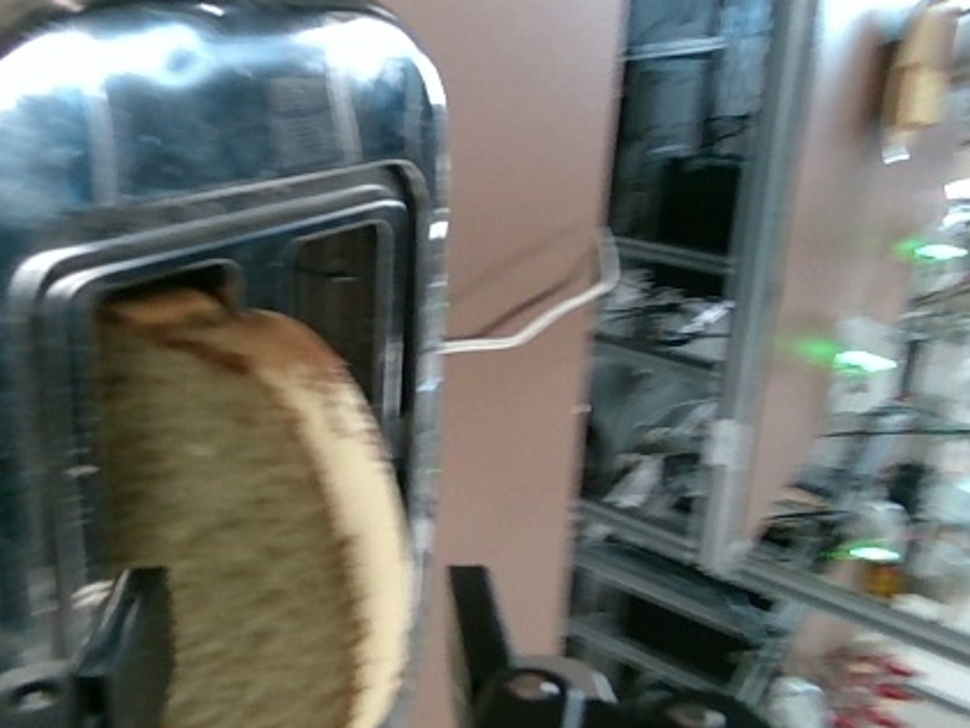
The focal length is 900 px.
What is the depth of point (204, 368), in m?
0.168
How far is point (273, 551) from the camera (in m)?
0.171
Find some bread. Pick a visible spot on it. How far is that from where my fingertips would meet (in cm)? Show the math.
Where the fingertips would meet: at (309, 608), depth ≈ 16.4 cm
Bread: at (245, 558), depth ≈ 17.3 cm
Forward = object depth - fingertip depth = 17.3 - 16.4 = 0.9 cm
Right of the fingertips ≈ -1.3 cm
Down from the fingertips ≈ -0.6 cm
Distance = √(forward² + right² + down²) = √(0.9² + (-1.3)² + (-0.6)²) = 1.7 cm
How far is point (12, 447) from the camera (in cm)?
15.3
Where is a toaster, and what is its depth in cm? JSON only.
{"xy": [176, 162], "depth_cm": 16.7}
